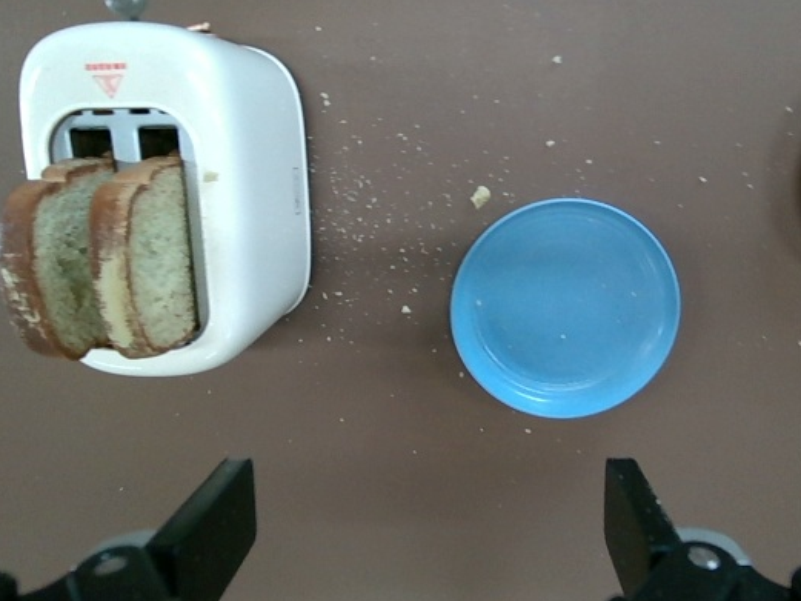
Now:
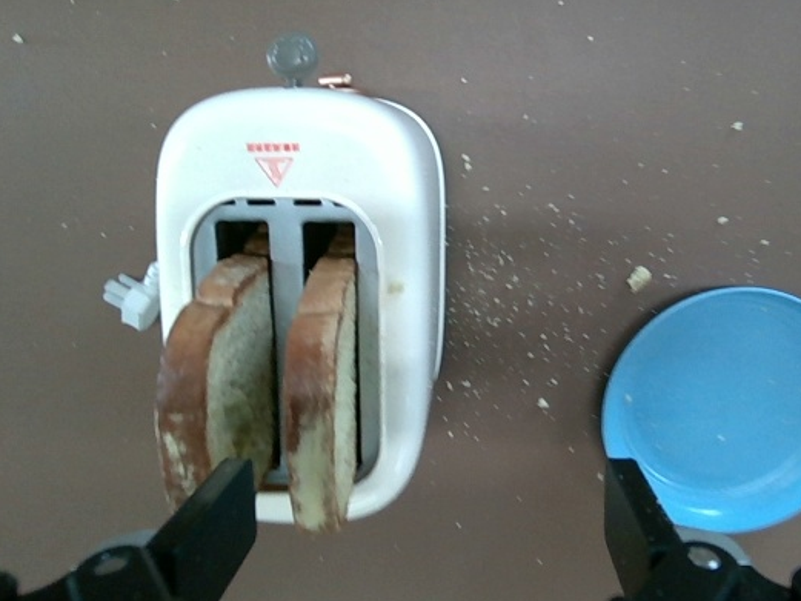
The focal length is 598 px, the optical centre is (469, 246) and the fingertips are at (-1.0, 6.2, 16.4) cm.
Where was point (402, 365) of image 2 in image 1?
[221, 239]
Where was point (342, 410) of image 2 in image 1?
[166, 270]
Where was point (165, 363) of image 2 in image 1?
[2, 219]
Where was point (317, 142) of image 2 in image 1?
[140, 61]
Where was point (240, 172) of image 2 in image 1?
[82, 88]
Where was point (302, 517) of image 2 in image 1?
[114, 335]
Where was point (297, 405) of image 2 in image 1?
[97, 243]
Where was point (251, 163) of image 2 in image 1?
[90, 80]
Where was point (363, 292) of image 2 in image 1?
[189, 183]
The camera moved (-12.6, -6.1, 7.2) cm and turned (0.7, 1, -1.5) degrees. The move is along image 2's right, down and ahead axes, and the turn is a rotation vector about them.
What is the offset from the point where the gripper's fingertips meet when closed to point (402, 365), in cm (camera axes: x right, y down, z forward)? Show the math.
Same point in image 1: (221, 239)
Lens distortion: small
Corrected for the turn = (221, 239) rotated by (-0.7, -1, 1.5) degrees = (209, 240)
Shift in x = 209 − 402 = -193 px
Pixels from centre = 209 − 469 = -260 px
Depth = (focal length × move right − pixels from centre × move ahead) ÷ shift = (598 × (-12.6) − (-260) × 7.2) ÷ (-193) = (-7534.8 − (-1872)) ÷ (-193) = -5662.8 ÷ (-193) = 29.3 cm
Right of the camera = (x − centre x) × depth ÷ focal length = (402 − 469) × 29.3 ÷ 598 = -3.3 cm
Down from the camera = (y − centre y) × depth ÷ focal length = (365 − 246) × 29.3 ÷ 598 = 5.8 cm
From the fingertips = (right, down, depth) − fingertips = (-3.3, 5.8, 29.3) − (-1.0, 6.2, 16.4) = (-2.3, -0.4, 12.9) cm
Between the fingers? no
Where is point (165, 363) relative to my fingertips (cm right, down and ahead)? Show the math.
Same point in image 1: (2, 219)
Lens distortion: small
Corrected for the turn = (2, 219) rotated by (-0.7, -1, 1.5) degrees = (-14, 213)
Shift in x = -14 − 165 = -179 px
Pixels from centre = -14 − 469 = -483 px
Depth = (focal length × move right − pixels from centre × move ahead) ÷ shift = (598 × (-12.6) − (-483) × 7.2) ÷ (-179) = (-7534.8 − (-3477.6)) ÷ (-179) = -4057.2 ÷ (-179) = 22.7 cm
Right of the camera = (x − centre x) × depth ÷ focal length = (165 − 469) × 22.7 ÷ 598 = -11.5 cm
Down from the camera = (y − centre y) × depth ÷ focal length = (363 − 246) × 22.7 ÷ 598 = 4.4 cm
From the fingertips = (right, down, depth) − fingertips = (-11.5, 4.4, 22.7) − (-1.0, 6.2, 16.4) = (-10.5, -1.8, 6.3) cm
Between the fingers? no
